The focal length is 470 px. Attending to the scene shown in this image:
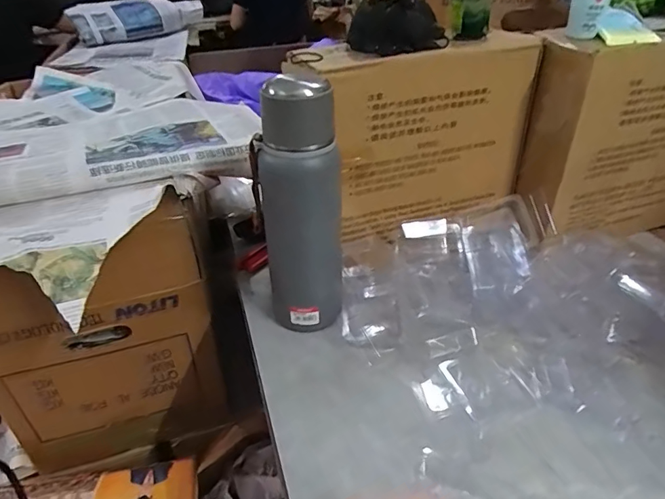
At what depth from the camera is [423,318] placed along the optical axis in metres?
0.54

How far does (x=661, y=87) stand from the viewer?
1.848ft

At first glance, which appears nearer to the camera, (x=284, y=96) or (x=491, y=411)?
(x=284, y=96)

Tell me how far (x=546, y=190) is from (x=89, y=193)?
1.870 feet

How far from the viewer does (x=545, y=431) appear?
1.415ft

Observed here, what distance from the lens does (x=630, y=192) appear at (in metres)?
0.65

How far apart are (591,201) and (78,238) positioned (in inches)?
24.89

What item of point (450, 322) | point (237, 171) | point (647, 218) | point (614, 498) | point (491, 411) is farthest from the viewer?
point (647, 218)

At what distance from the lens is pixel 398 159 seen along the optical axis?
56.7 centimetres

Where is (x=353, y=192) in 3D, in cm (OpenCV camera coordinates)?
(2.5, -7.0, 56.8)

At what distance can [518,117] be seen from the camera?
0.59 metres

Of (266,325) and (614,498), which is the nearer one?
(614,498)

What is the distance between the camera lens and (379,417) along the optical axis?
45.7 centimetres

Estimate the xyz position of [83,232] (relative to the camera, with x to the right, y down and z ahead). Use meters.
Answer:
(-0.258, -0.018, 0.475)

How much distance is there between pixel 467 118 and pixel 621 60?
0.554 feet

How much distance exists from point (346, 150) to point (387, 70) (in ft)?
0.31

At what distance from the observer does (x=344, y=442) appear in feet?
1.43

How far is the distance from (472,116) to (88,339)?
2.007 feet

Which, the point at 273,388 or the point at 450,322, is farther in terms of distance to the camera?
the point at 450,322

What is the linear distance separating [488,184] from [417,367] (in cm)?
27.7

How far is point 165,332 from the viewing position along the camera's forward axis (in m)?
0.67

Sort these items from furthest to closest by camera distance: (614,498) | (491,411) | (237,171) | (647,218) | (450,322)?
(647,218) → (237,171) → (450,322) → (491,411) → (614,498)

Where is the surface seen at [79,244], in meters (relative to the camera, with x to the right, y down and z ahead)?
(-0.254, -0.005, 0.461)
